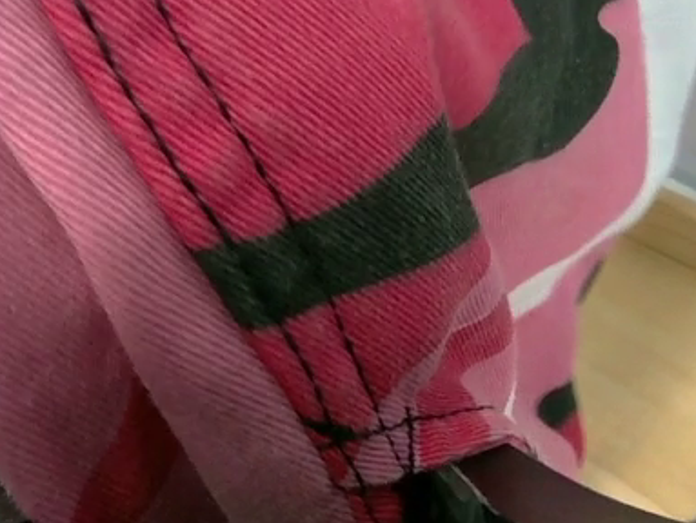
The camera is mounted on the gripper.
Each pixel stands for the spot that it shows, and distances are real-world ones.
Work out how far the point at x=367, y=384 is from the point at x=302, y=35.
1.7 in
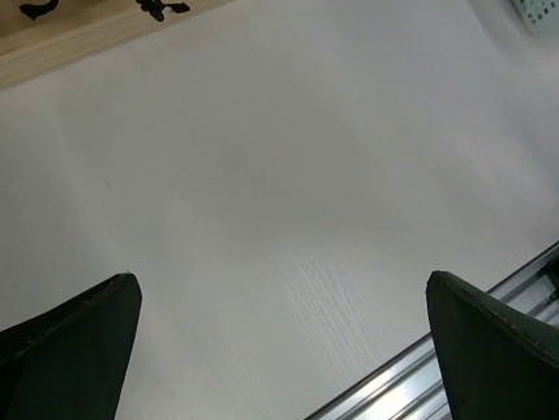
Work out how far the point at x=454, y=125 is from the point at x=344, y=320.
10.4 in
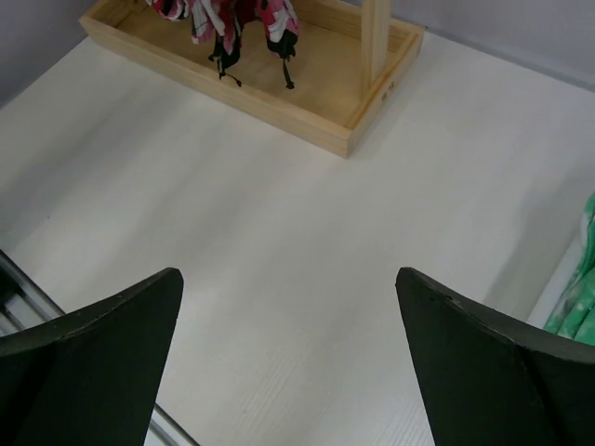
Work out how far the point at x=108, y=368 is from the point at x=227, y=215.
17.2 in
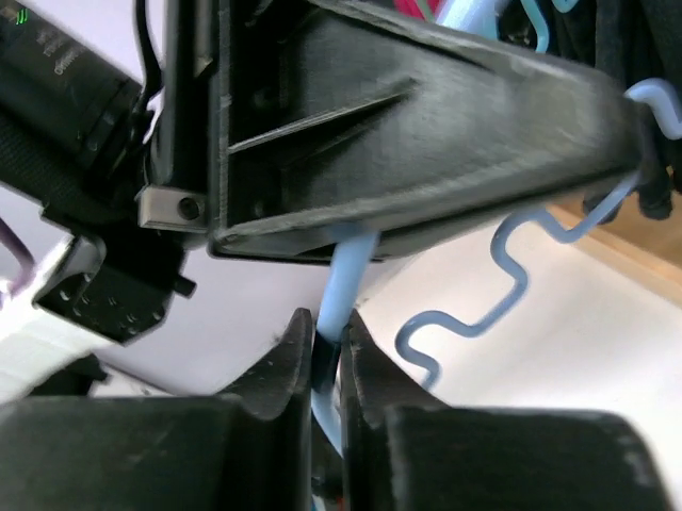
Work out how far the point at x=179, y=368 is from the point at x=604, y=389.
26.8 in
